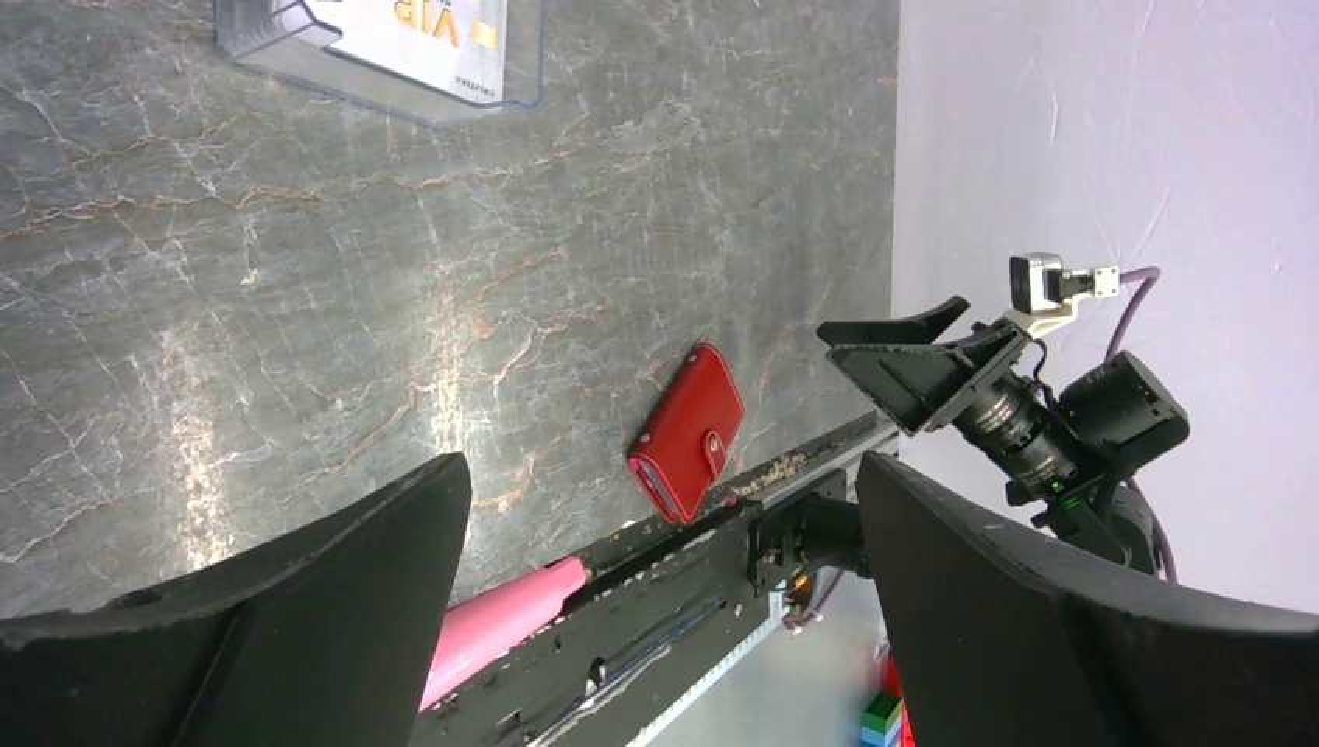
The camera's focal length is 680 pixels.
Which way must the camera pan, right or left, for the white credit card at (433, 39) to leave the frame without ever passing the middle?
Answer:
Right
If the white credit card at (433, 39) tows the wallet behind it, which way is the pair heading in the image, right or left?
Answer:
Left
